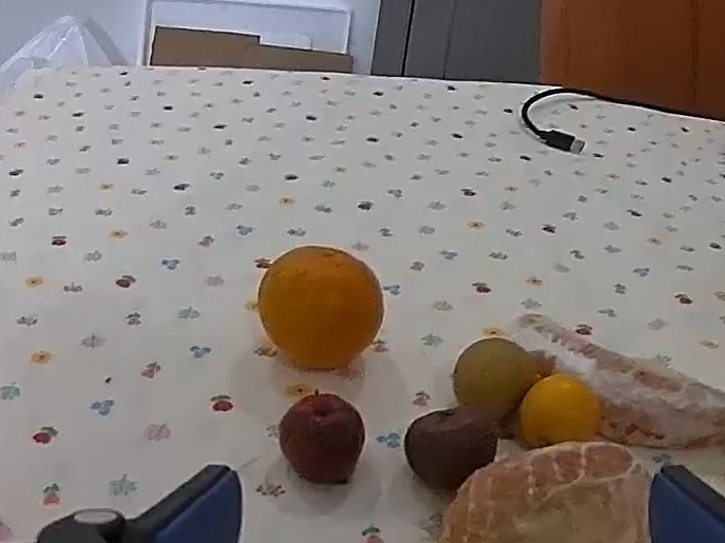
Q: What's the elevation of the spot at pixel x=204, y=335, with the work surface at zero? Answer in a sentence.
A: Its height is 0.0 centimetres.
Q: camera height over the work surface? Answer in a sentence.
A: It's 16.1 centimetres up.
